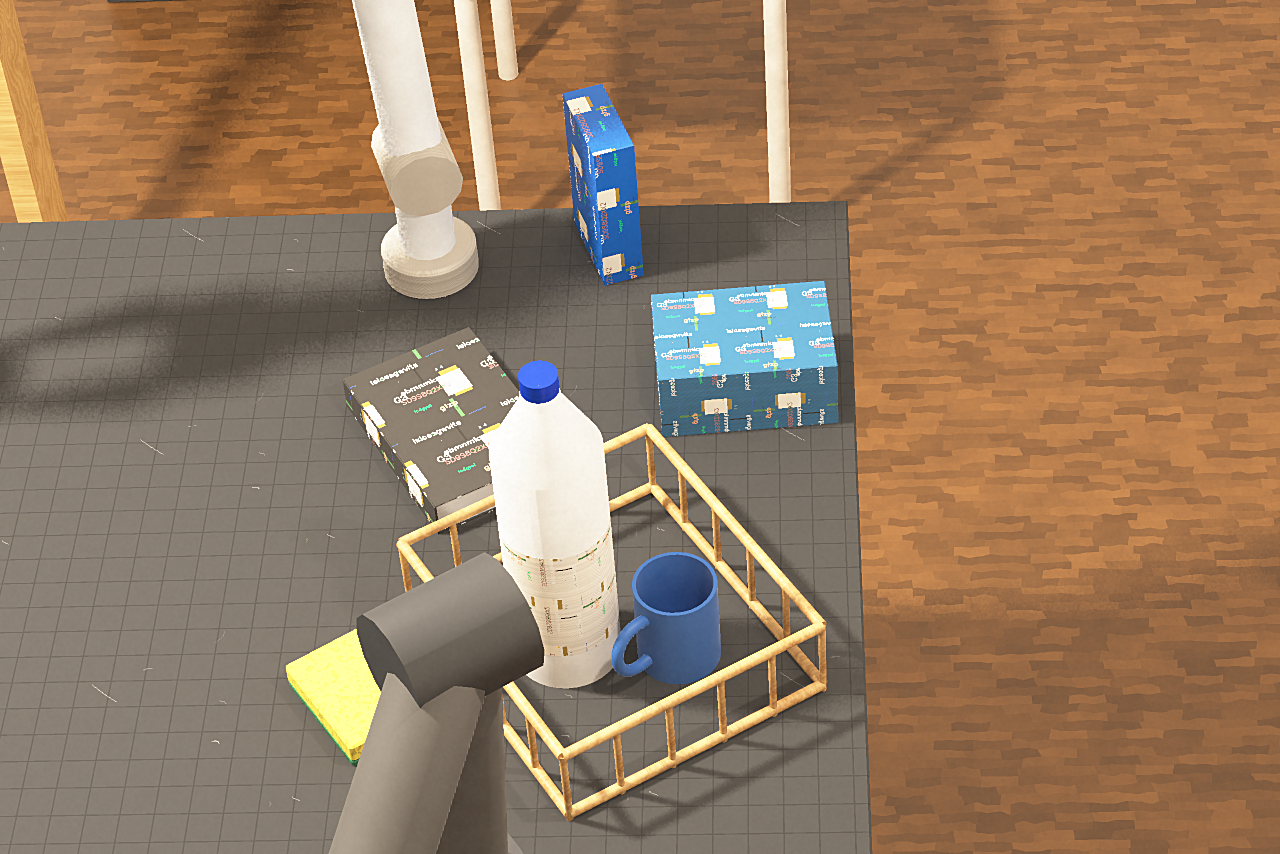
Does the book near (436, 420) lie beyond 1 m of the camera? Yep.
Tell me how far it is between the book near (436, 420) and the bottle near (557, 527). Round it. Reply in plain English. The Euclidean distance from the book near (436, 420) to the bottle near (557, 527) measures 0.3 m.
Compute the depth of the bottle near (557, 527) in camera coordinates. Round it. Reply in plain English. By my estimate, the bottle near (557, 527) is 2.3 m from the camera.
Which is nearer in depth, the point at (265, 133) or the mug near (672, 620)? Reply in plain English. Of the mug near (672, 620) and the point at (265, 133), the one nearer the lens is the mug near (672, 620).
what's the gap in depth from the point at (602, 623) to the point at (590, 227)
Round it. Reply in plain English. The distance from the camera to the point at (590, 227) exceeds that to the point at (602, 623) by 0.4 m.
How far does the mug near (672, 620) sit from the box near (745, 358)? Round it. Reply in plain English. The distance from the box near (745, 358) to the mug near (672, 620) is 0.3 m.
